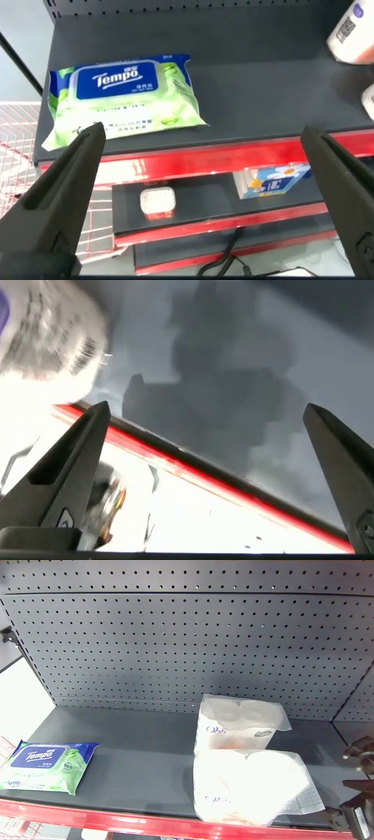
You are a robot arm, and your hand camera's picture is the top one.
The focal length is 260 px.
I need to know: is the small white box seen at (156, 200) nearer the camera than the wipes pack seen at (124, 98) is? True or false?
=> false
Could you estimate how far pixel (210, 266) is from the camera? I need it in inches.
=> roughly 42.7 in
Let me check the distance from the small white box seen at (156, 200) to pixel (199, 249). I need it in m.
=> roughly 0.528 m
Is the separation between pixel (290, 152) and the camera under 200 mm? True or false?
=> false
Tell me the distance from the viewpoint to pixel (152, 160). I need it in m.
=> roughly 0.329 m
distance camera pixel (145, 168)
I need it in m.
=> roughly 0.333 m
